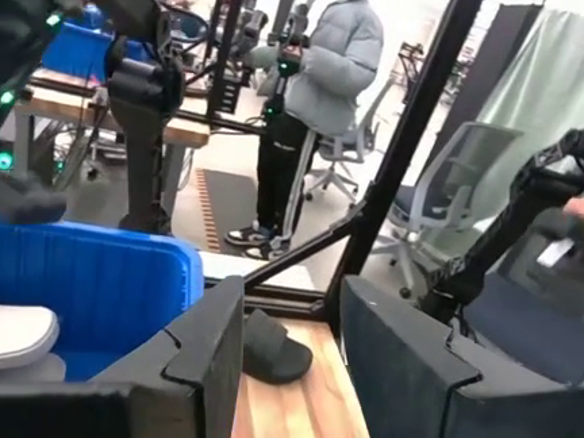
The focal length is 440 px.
**Question:** Pick the farther one: the surface at <399, 145> or the surface at <376, 408>.
**Answer:** The surface at <399, 145>.

**Question:** From the surface at <376, 408>, how far is the surface at <187, 198>? (Unit: cm)
**Answer:** Around 299.1 cm.

**Question:** For this photo, is the surface at <187, 198> or the surface at <161, 349> closer to the camera?
**Answer:** The surface at <161, 349>.

**Question:** Say how much deeper the surface at <410, 289> sits than the surface at <54, 171>. (Unit: cm)
**Answer:** Around 48.4 cm.

**Question:** From the surface at <399, 145>, how far is the surface at <421, 400>? (Unit: cm)
**Answer:** Around 66.4 cm.

